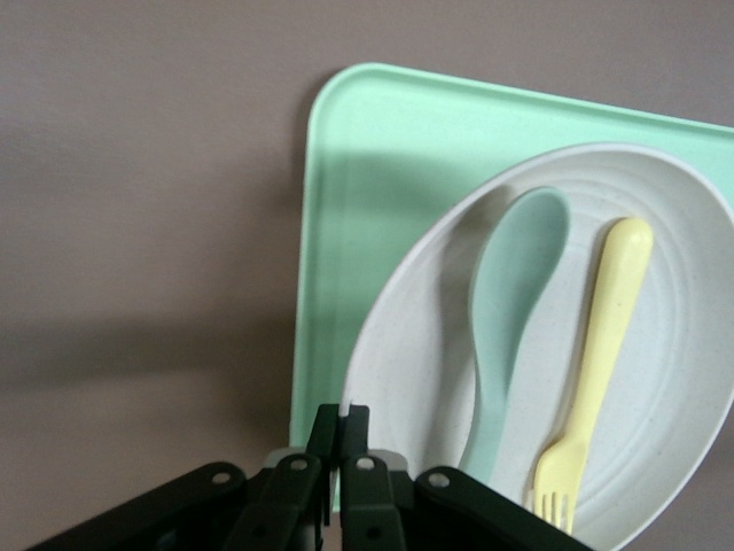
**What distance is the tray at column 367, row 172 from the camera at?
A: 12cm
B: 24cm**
B

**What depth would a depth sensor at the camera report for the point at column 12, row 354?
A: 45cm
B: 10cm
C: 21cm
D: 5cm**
C

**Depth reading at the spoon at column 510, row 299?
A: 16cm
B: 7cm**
A

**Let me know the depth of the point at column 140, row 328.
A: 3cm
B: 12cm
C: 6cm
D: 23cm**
D

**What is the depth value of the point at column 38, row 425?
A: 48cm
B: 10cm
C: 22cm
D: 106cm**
C

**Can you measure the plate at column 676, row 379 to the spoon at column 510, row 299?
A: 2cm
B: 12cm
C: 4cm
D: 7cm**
B

